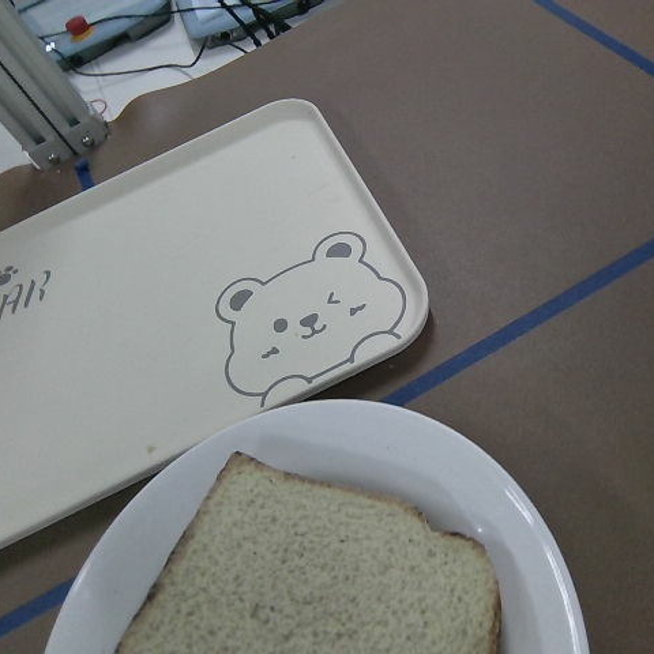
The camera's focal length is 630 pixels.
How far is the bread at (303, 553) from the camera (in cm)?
25.6
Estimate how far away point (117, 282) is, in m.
0.442
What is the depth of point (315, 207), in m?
0.435
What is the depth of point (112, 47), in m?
0.884
